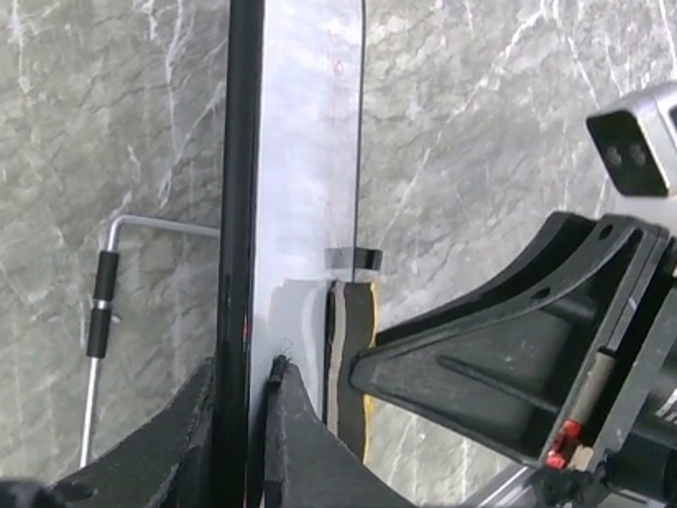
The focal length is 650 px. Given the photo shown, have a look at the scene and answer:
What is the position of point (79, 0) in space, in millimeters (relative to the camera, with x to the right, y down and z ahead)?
(-132, -129, 323)

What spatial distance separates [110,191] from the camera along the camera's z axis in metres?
0.34

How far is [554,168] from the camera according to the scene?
0.54 metres

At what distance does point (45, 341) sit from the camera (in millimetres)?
317

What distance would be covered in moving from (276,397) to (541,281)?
16.8cm

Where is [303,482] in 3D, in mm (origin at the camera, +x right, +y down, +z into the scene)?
(-4, 28, 78)

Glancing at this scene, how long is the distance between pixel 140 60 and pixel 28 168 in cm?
8.4

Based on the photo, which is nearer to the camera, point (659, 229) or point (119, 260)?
point (659, 229)

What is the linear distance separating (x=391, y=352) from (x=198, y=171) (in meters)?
0.17

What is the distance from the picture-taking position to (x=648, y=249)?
246 millimetres

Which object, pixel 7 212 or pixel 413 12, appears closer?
pixel 7 212

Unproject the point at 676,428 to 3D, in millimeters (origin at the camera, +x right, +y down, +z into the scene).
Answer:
(135, 70, 265)

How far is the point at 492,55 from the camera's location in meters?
0.49

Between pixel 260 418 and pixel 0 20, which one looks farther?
pixel 0 20

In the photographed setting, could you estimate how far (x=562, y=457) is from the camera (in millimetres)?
252

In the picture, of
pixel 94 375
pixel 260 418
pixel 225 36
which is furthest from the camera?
pixel 225 36

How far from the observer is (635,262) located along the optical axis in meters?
0.24

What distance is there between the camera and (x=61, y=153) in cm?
32.0

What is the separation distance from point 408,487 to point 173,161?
0.29 m

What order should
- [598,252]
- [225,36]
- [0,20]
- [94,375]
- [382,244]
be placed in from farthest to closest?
[382,244] > [225,36] > [94,375] > [0,20] > [598,252]

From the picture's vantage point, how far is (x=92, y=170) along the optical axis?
329 mm

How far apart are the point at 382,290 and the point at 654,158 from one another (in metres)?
0.21

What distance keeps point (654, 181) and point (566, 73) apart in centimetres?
29.8
